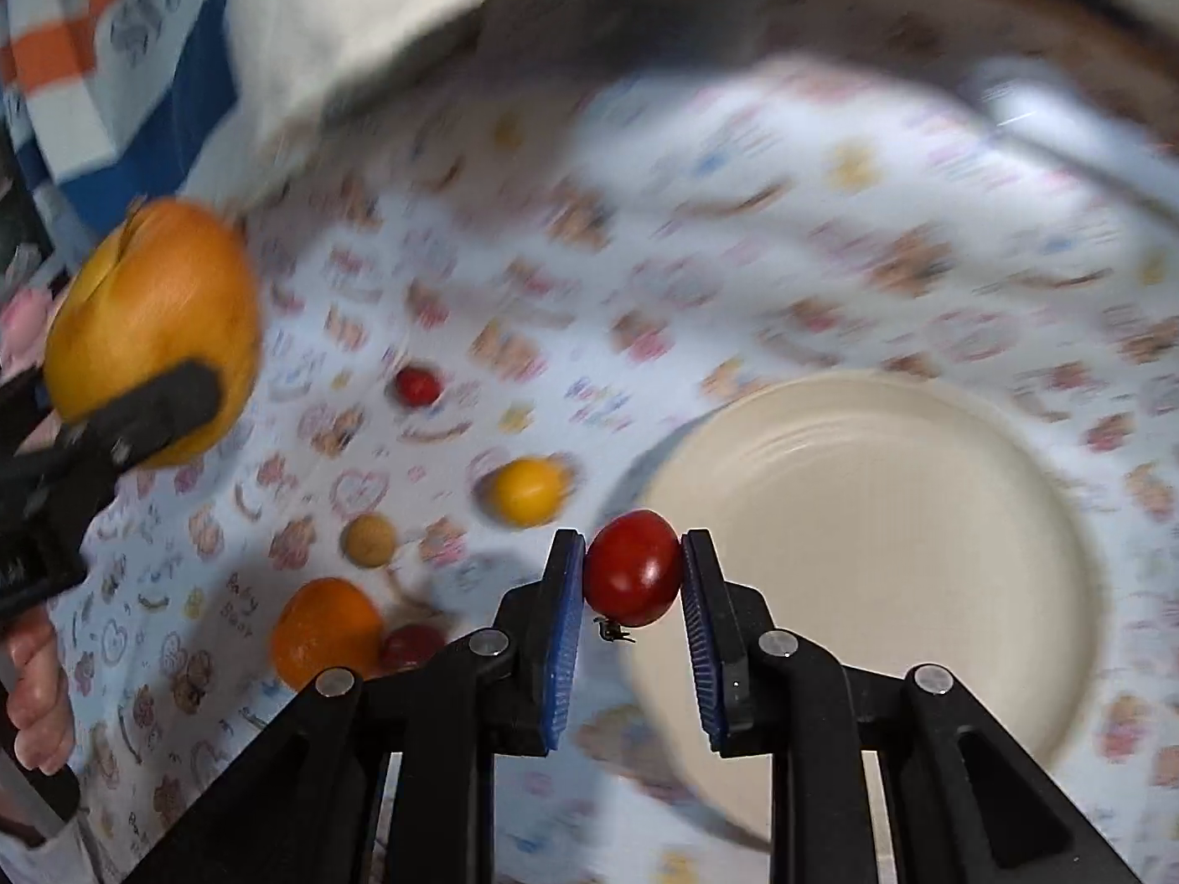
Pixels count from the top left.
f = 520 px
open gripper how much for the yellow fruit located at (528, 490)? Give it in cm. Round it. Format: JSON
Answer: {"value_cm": 3}
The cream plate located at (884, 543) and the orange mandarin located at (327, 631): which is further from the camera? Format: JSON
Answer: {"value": "cream plate"}
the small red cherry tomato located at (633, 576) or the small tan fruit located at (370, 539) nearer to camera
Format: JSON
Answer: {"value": "small red cherry tomato"}
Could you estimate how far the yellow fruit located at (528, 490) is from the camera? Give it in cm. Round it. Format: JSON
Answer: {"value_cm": 20}
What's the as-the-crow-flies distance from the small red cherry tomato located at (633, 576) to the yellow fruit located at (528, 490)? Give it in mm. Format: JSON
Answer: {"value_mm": 101}
